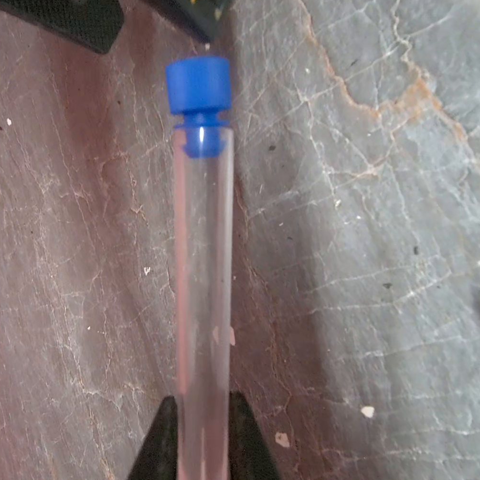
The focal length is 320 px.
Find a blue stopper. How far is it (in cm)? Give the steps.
Pixel: (199, 76)
Opposite edges: (170, 109), (231, 105)
Span in the image = sqrt((231 - 170)^2 + (109 - 105)^2) = 61 px
Physical span ≈ 1.5 cm
Distance from the camera = focal length * physical span / span in the image = 320 * 1.5 / 61 = 7.9 cm
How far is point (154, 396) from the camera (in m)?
0.198
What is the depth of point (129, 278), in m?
0.198
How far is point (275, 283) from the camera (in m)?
0.140
